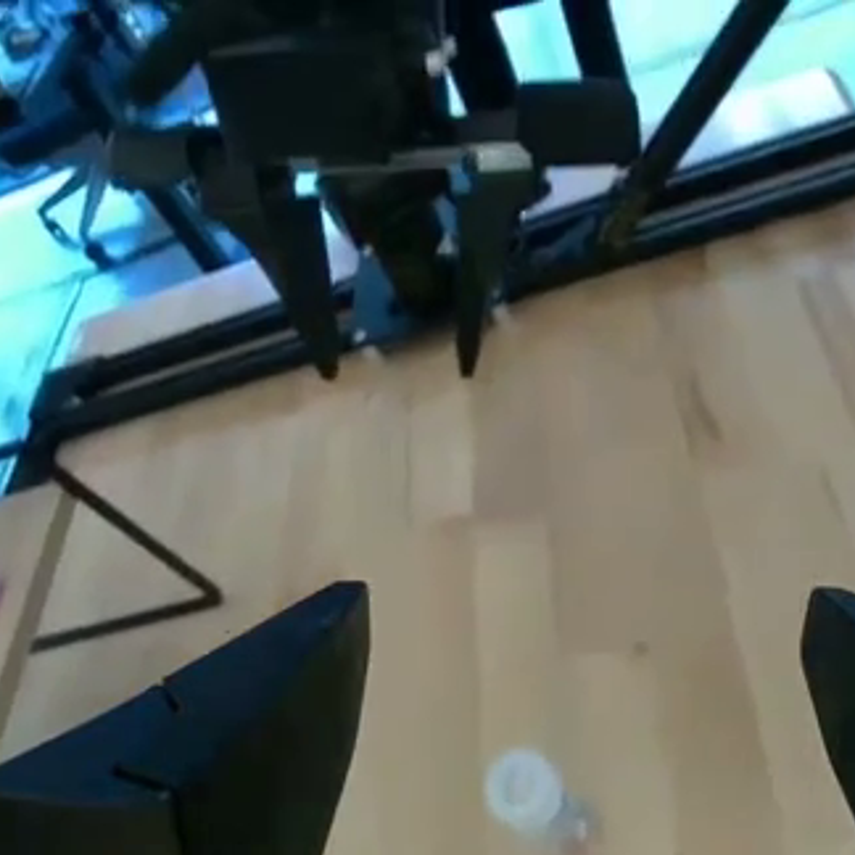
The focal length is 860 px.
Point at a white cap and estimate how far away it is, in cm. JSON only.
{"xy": [523, 782], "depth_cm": 37.6}
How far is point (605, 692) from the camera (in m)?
0.448
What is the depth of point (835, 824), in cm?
37.5
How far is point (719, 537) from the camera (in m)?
0.482
